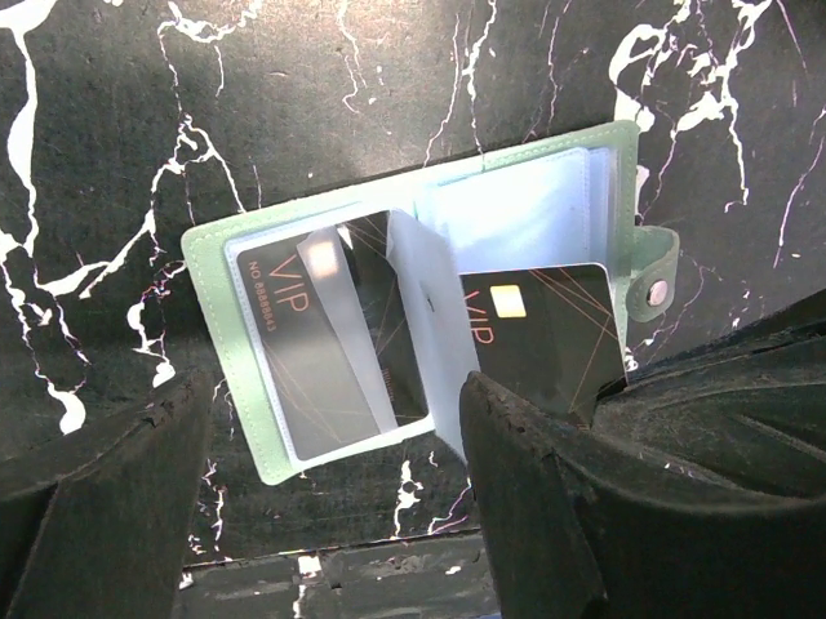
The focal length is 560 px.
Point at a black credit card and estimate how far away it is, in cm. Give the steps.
Position in the image: (543, 332)
Endpoints: (478, 358), (615, 333)
Size in the image = √((615 - 478)² + (358 - 333)²) = 139 px
Physical size ≈ 3.8 cm
Depth = focal length · physical size / size in the image = 560 · 3.8 / 139 = 15.3 cm
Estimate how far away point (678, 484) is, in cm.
7.2
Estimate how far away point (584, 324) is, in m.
0.154
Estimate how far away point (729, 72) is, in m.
0.196
